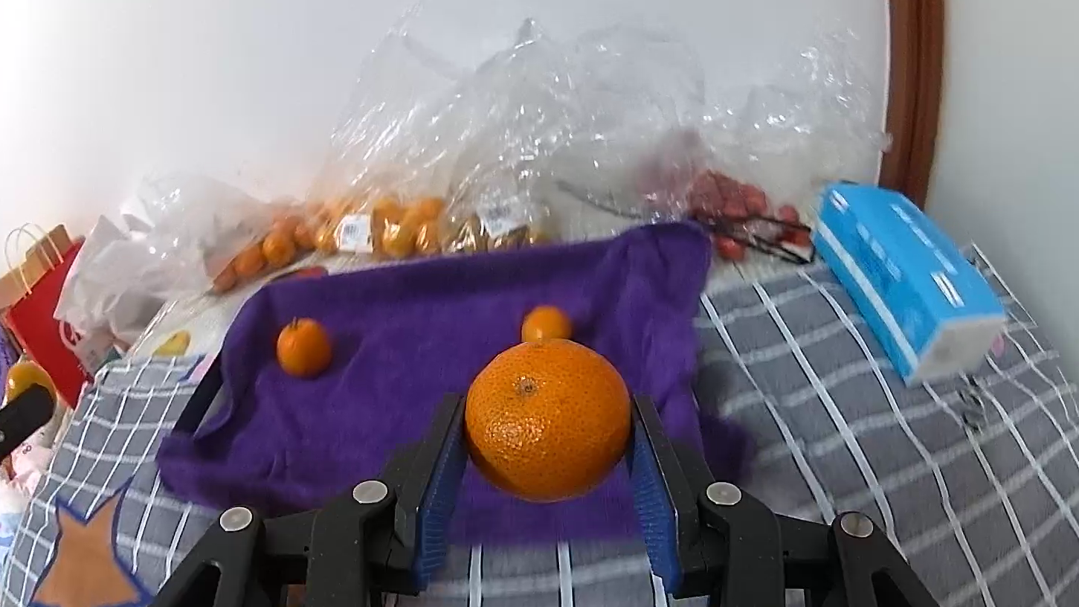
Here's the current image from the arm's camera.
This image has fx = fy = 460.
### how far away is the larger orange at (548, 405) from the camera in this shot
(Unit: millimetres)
99 millimetres.

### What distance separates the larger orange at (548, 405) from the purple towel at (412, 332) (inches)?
10.1 inches.

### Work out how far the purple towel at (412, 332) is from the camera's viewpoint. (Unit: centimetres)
33.4 centimetres.

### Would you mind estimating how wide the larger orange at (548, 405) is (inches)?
1.5 inches.

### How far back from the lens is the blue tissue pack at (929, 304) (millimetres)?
194 millimetres.

